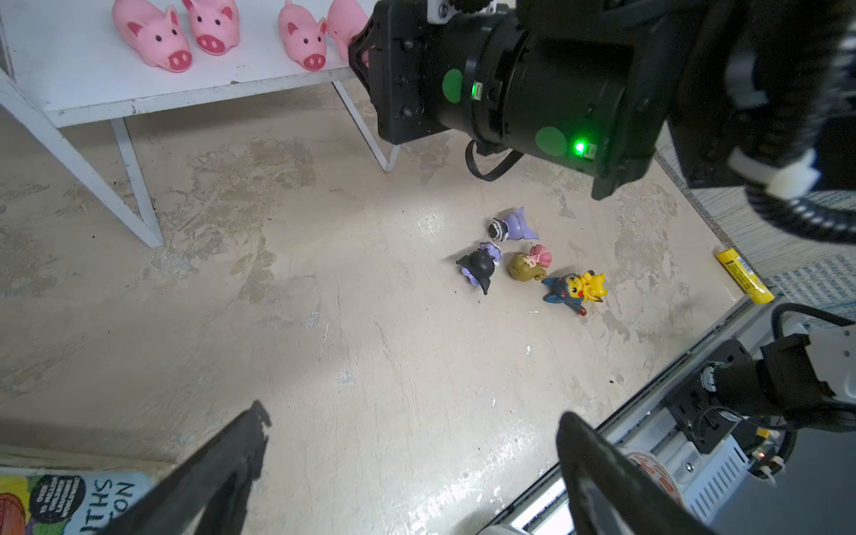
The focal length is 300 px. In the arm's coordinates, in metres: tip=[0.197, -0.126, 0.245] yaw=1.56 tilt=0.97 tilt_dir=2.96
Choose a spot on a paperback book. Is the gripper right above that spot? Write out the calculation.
Paperback book: at (60, 500)
Going straight down, the gripper lands at: (351, 429)
Offset right in the image: about -0.198 m
Offset up in the image: about -0.040 m
Image right, in the arm's axes = (cos(yaw), sin(yaw)) = (cos(1.56), sin(1.56)) = (0.011, 1.000)
Image up, in the arm's axes = (-sin(yaw), cos(yaw)) = (-1.000, 0.011)
Move = offset right * image right + offset up * image up = -0.198 * (0.011, 1.000) + (-0.040) * (-1.000, 0.011) = (0.038, -0.198) m
New position = tip + move = (0.197, -0.126) + (0.038, -0.198) = (0.235, -0.324) m
Length of the move = sqrt(0.038^2 + (-0.198)^2) = 0.202 m
Lined up (within 0.02 m)? 0.202 >= 0.02, so no
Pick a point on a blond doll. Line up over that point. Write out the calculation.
Blond doll: at (527, 264)
Going straight down, the gripper lands at: (351, 429)
Offset right in the image: about 0.208 m
Offset up in the image: about 0.175 m
Image right, in the arm's axes = (cos(yaw), sin(yaw)) = (cos(1.56), sin(1.56)) = (0.011, 1.000)
Image up, in the arm's axes = (-sin(yaw), cos(yaw)) = (-1.000, 0.011)
Move = offset right * image right + offset up * image up = 0.208 * (0.011, 1.000) + 0.175 * (-1.000, 0.011) = (-0.173, 0.210) m
New position = tip + move = (0.197, -0.126) + (-0.173, 0.210) = (0.024, 0.084) m
Length of the move = sqrt((-0.173)^2 + 0.210^2) = 0.272 m
Already lined up (within 0.02 m)? 0.272 >= 0.02, so no
